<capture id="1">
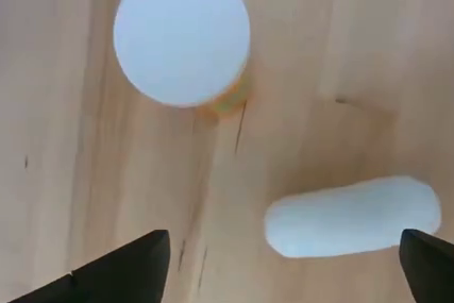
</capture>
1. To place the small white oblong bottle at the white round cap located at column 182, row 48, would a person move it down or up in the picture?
up
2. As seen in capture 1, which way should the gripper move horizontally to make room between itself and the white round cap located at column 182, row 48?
right
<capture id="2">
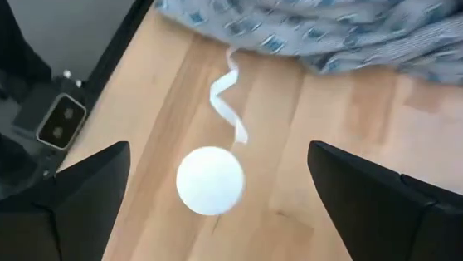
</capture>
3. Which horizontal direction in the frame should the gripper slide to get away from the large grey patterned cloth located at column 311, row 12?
left
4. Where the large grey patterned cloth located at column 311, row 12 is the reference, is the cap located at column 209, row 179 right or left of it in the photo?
left
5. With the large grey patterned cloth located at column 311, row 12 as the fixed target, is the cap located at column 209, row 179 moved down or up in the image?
up
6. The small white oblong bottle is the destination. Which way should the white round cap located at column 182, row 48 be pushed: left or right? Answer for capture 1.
right
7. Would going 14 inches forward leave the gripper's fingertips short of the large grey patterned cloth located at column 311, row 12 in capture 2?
no
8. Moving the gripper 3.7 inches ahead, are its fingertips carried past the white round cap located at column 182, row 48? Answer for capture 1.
yes
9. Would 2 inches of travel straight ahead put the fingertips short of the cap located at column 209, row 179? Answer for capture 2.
yes
